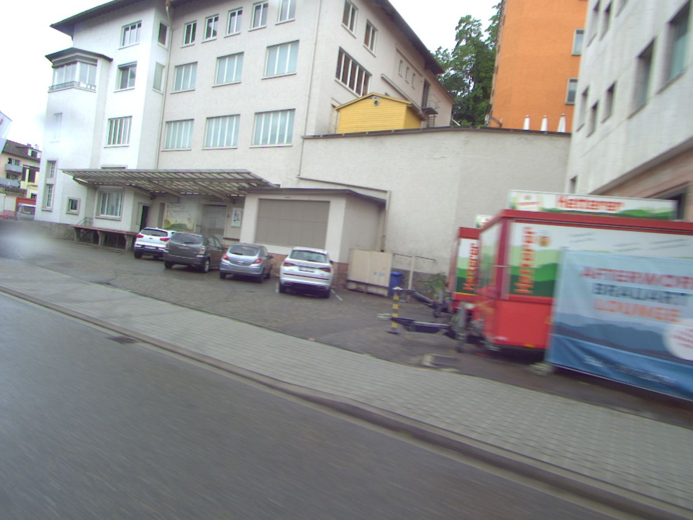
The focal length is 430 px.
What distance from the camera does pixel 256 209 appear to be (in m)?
22.5

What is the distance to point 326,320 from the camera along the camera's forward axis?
10.4 m

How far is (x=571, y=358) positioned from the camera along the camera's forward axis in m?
6.52

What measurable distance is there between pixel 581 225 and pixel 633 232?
0.79 meters

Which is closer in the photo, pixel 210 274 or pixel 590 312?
pixel 590 312

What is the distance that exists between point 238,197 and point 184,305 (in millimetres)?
17945

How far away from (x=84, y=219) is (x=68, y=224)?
1.19 meters

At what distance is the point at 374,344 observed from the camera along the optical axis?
8132 millimetres

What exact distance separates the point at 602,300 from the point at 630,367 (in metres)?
0.98

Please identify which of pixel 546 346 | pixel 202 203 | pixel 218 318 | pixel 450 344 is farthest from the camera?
pixel 202 203

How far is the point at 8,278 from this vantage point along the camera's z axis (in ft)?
40.2

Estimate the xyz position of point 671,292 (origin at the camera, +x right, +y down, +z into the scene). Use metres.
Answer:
(4.47, 0.43, 5.71)

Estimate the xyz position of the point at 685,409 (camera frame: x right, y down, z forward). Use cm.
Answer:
(472, 200, 572)

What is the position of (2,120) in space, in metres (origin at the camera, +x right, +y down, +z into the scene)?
(-15.04, -5.87, 19.50)

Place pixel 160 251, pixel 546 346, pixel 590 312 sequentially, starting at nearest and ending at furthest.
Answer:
1. pixel 590 312
2. pixel 546 346
3. pixel 160 251

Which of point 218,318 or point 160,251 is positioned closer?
point 218,318

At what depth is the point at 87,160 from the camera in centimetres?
3497

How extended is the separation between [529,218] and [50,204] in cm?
3973

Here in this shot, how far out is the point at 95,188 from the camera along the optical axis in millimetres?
35472

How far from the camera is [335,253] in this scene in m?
19.3

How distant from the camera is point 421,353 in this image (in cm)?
771

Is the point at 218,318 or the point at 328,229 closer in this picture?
the point at 218,318

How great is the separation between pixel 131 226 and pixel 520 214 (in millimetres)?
31757
